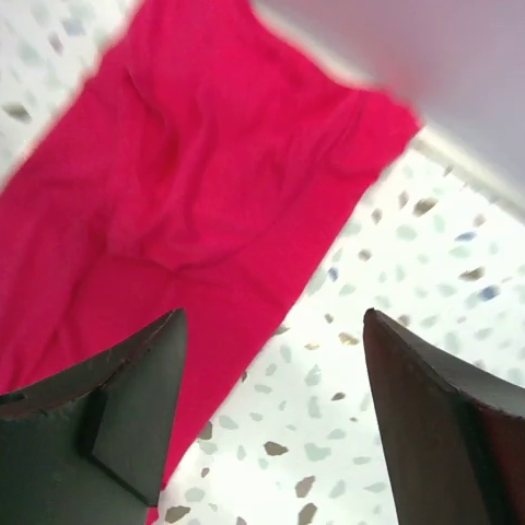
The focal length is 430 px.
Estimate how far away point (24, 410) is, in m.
0.064
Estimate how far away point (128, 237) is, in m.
0.339
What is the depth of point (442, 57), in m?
0.317
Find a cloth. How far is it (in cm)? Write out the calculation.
Position in the image: (175, 188)
Edge pixels: (27, 160), (271, 334)
Size in the image = √((271 − 27)² + (334 − 160)²) = 300 px
Physical size ≈ 24.0 cm
Distance = focal length × physical size / size in the image = 430 × 24.0 / 300 = 34.4 cm
